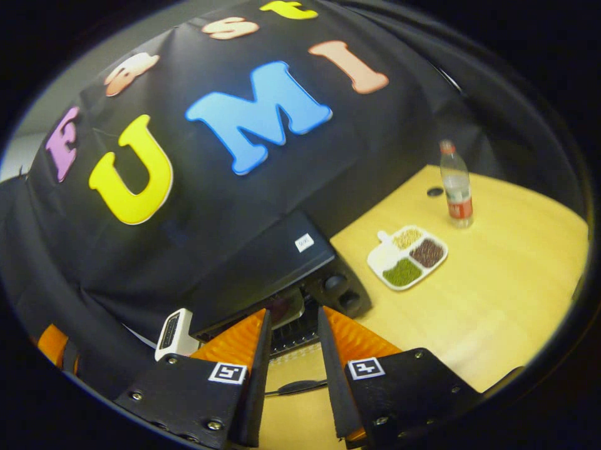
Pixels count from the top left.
1. The surface at <163, 204> is how far from the surface at <150, 130>? In cm, please.
about 26.2 centimetres
2. How far is the surface at <376, 228> away from the surface at <372, 177>? In cm, please.
about 18.8 centimetres
3. Are the camera and the surface at <372, 177> less than 30 centimetres apart? (yes/no)
no
4. Guess how far the surface at <150, 130> is from the lens. In cm, please.
about 39.1 centimetres
5. How far off is the surface at <376, 228> from whoever took this picture? In cm, please.
about 57.2 centimetres
6. Is the surface at <163, 204> at a shallower depth than the surface at <422, 195>? (yes/no)
yes
7. Estimate the distance from the camera to the surface at <218, 117>. In cm, please.
about 43.8 centimetres
